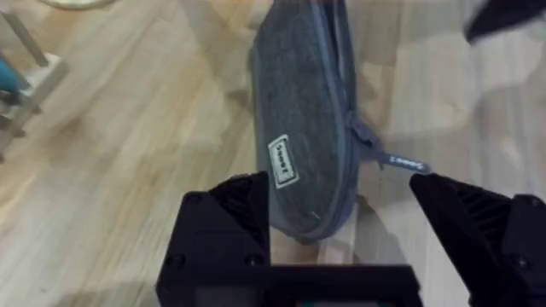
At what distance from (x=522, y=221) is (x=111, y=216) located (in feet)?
0.81

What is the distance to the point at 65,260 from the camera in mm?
218

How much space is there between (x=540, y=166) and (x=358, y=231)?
23.1cm

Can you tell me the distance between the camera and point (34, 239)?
0.723ft

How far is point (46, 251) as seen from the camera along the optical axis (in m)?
0.22

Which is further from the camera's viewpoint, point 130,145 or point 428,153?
point 428,153

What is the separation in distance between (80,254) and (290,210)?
153 mm

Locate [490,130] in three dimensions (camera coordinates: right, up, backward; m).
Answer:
(0.244, 0.029, -0.345)

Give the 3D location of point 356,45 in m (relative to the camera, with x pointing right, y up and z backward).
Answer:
(0.101, 0.132, -0.368)

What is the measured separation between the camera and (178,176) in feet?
0.85

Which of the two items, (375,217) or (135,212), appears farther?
(375,217)

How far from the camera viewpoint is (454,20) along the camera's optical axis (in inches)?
16.70

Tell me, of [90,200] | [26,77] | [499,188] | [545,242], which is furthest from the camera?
[499,188]

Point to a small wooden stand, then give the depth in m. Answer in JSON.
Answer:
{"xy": [35, 83], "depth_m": 0.257}

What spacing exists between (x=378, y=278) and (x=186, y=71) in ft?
0.90

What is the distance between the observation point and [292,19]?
24.9cm

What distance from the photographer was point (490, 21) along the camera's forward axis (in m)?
0.14

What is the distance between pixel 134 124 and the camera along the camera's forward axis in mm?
274
